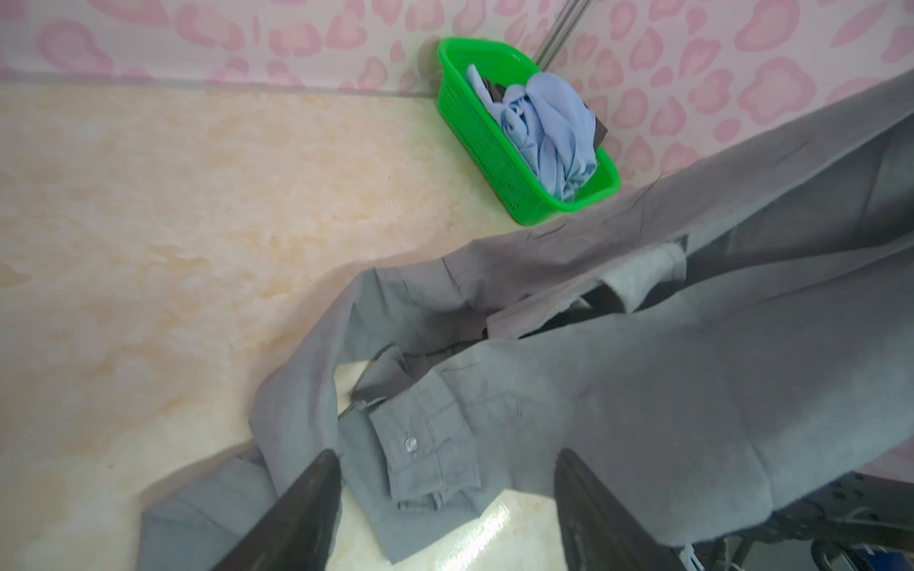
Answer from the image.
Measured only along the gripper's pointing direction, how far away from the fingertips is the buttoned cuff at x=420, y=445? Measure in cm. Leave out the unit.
13.3
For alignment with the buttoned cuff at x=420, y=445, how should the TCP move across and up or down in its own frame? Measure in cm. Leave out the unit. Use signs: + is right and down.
-1.9, 15.7
